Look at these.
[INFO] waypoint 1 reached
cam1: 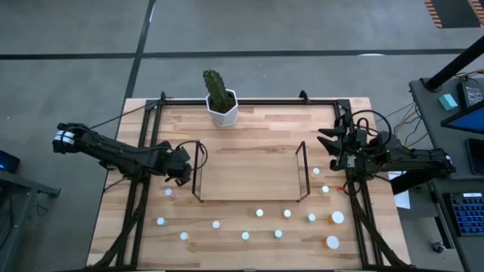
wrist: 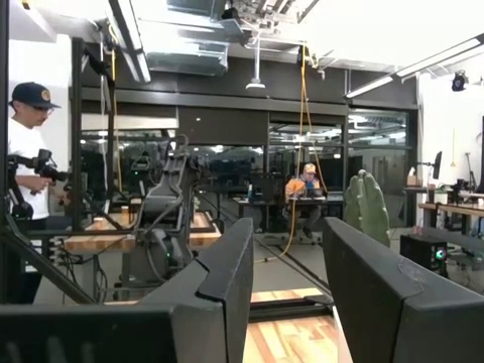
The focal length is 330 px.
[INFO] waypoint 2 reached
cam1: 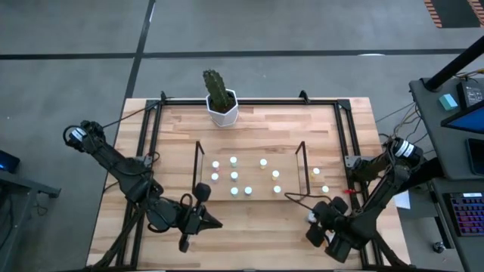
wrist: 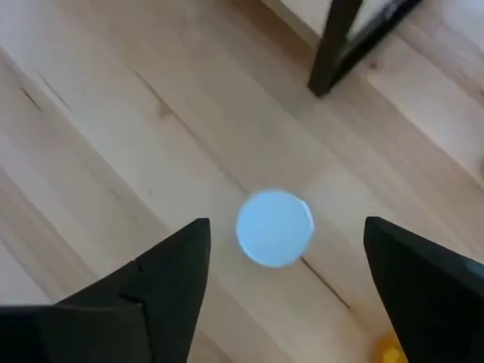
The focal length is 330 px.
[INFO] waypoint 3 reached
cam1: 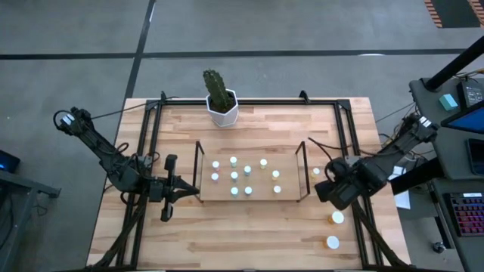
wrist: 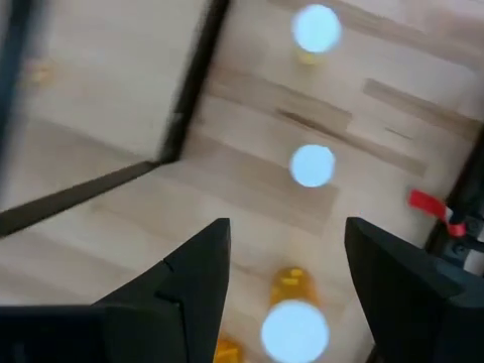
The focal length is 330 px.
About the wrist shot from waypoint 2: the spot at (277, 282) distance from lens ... 0.17 meters
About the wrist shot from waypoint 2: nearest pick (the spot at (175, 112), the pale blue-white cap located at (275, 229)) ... The pale blue-white cap located at (275, 229)
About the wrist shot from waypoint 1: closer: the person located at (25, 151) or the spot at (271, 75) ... The person located at (25, 151)
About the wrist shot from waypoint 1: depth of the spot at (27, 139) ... 2.09 meters
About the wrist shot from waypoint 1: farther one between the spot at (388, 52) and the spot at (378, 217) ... The spot at (388, 52)
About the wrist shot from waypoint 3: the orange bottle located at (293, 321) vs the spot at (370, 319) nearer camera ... The spot at (370, 319)
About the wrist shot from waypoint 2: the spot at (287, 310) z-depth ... 0.17 meters
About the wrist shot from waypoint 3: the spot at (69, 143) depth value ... 0.29 meters
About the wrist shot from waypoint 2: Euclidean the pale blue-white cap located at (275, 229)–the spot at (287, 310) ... 0.08 meters
